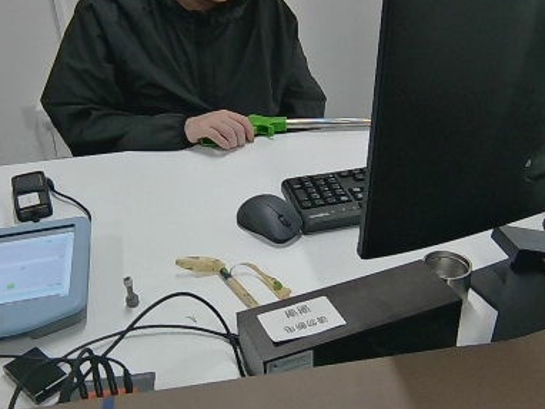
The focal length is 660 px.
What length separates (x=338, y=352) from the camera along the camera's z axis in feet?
2.18

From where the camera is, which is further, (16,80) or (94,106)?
(16,80)

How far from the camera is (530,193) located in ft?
2.26

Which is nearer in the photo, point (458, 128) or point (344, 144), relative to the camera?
point (458, 128)

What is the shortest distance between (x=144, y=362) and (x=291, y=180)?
15.92 inches

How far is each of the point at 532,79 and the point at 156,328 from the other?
487 mm

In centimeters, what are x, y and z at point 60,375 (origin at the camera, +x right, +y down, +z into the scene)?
(-23.0, 18.6, 70.6)

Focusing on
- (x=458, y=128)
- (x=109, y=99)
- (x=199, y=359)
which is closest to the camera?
(x=458, y=128)

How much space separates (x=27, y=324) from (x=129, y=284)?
0.12 m

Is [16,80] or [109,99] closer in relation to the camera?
[109,99]

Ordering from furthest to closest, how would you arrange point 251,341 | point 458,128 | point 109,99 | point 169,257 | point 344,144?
point 109,99 → point 344,144 → point 169,257 → point 251,341 → point 458,128

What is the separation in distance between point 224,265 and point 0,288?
28.3cm

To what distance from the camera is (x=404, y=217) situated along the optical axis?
0.64 meters

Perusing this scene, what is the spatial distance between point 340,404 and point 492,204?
271 millimetres

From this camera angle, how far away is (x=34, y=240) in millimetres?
898

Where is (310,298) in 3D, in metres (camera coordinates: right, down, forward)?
(0.041, 0.102, 0.710)

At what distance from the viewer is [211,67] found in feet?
4.28

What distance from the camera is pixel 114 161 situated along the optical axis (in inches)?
45.28

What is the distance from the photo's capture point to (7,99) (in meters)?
2.32

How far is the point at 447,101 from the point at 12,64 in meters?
2.03

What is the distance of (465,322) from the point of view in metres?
0.77

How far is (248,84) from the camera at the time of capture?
132.8 cm

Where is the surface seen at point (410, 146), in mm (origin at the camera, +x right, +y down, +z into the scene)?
(121, -51, 587)
